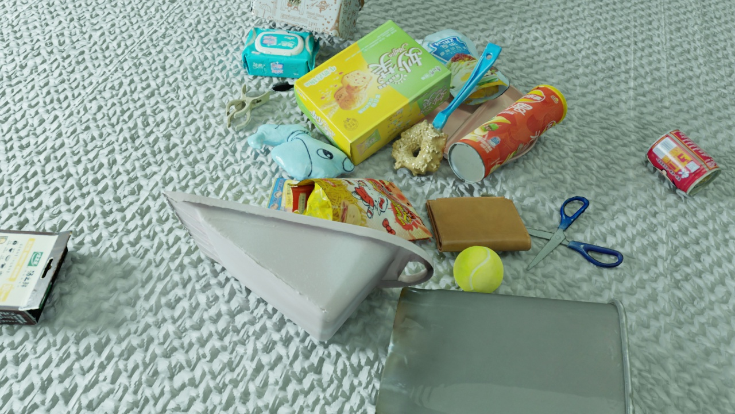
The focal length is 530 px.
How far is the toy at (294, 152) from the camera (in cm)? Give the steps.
Edge pixels: (258, 127), (337, 176)
True size across the view ≈ 14.3 cm
Size in the image = √((337 - 258)² + (176 - 127)²) = 93 px
Depth = focal length × true size / size in the image = 530 × 14.3 / 93 = 81.5 cm
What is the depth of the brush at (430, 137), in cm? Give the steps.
Edge pixels: (489, 43), (417, 175)
True size across the view ≈ 23.7 cm
Size in the image = √((489 - 417)² + (175 - 43)²) = 150 px
Depth = focal length × true size / size in the image = 530 × 23.7 / 150 = 83.7 cm
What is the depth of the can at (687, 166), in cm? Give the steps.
Edge pixels: (658, 138), (706, 185)
True size across the view ≈ 10.8 cm
Size in the image = √((706 - 658)² + (185 - 138)²) = 67 px
Depth = focal length × true size / size in the image = 530 × 10.8 / 67 = 85.4 cm
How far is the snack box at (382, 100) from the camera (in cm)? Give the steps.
Edge pixels: (318, 128), (426, 50)
True size across the view ≈ 21.8 cm
Size in the image = √((426 - 318)² + (128 - 50)²) = 133 px
Depth = focal length × true size / size in the image = 530 × 21.8 / 133 = 86.9 cm
